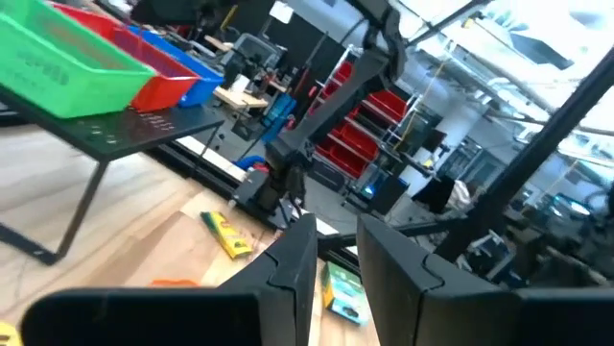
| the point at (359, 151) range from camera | 4.14 metres |
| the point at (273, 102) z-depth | 3.83 metres |
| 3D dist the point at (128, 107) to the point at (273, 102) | 3.57 metres |
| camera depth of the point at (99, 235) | 0.36 metres |
